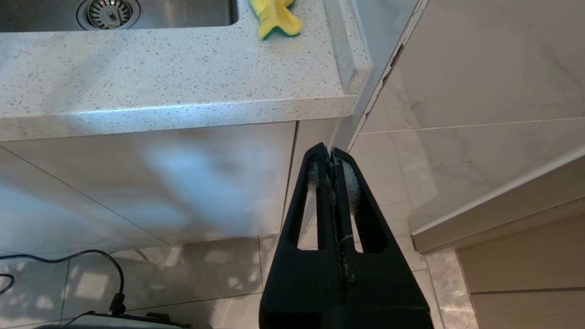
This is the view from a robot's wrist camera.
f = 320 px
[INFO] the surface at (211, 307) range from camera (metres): 1.002
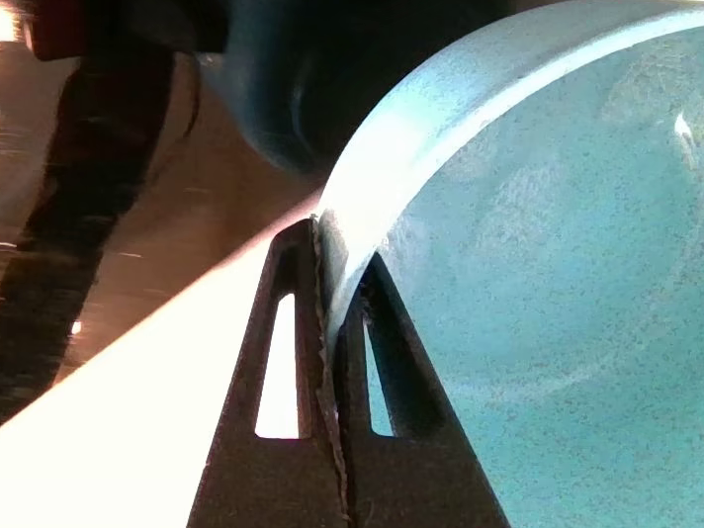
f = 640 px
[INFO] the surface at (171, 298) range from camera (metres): 0.199
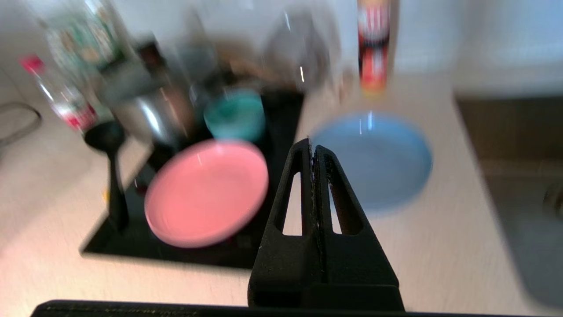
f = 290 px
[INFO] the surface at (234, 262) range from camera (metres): 0.392
